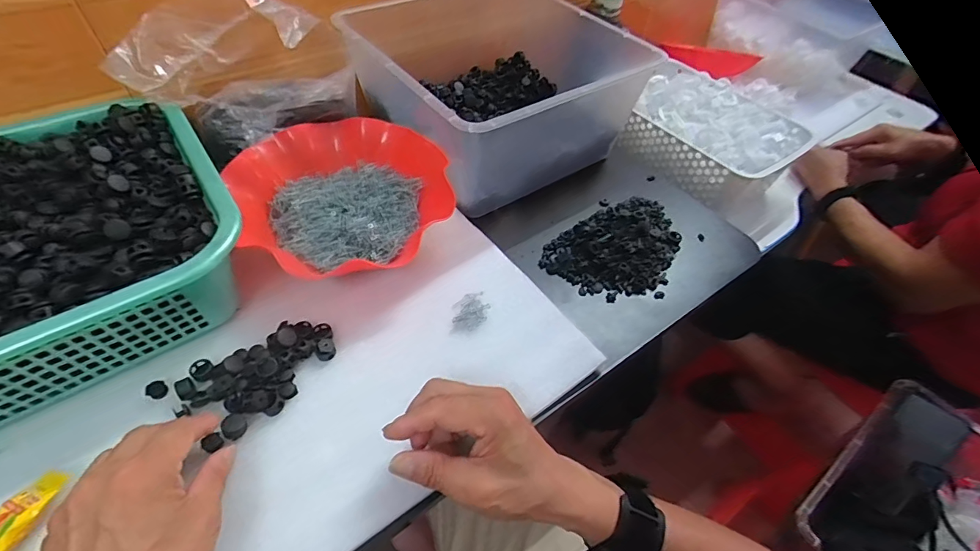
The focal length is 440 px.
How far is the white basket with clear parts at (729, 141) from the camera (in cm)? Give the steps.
Edges: (642, 91), (783, 173)
Real size ≈ 26.3 cm
Size in the image = √((783 - 642)² + (173 - 91)²) = 163 px
Depth = focal length × real size / size in the image = 440 × 26.3 / 163 = 71.0 cm
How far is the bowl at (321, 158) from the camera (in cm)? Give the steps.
Edges: (232, 198), (456, 198)
Real size ≈ 23.9 cm
Size in the image = 456 - 232 = 224 px
Depth = focal length × real size / size in the image = 440 × 23.9 / 224 = 46.9 cm
